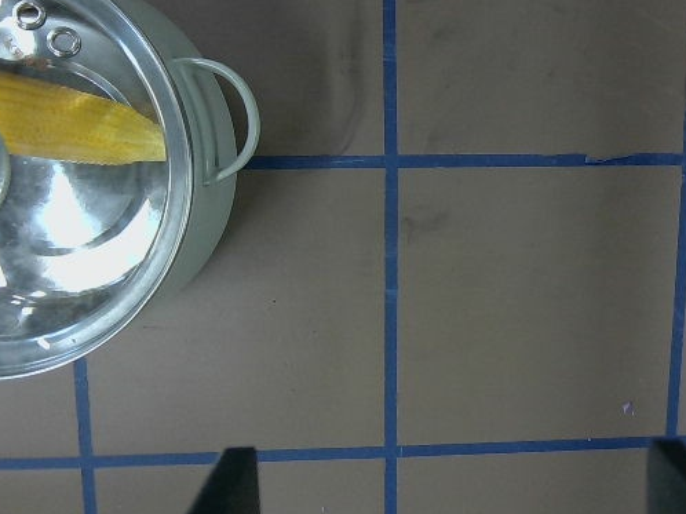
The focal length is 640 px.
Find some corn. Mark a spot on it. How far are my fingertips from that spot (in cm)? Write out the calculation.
Where the fingertips would meet: at (448, 455), depth ≈ 16.0 cm
Corn: at (46, 120), depth ≈ 38.2 cm
Ahead = object depth - fingertip depth = 38.2 - 16.0 = 22.2 cm
Right of the fingertips ≈ -22.7 cm
Down from the fingertips ≈ -11.8 cm
Straight-line distance = √(ahead² + right² + down²) = √(22.2² + (-22.7)² + (-11.8)²) = 33.9 cm
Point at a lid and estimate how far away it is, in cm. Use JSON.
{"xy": [68, 237], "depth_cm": 42.1}
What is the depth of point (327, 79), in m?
0.483
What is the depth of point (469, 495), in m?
0.538
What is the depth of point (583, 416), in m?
0.535
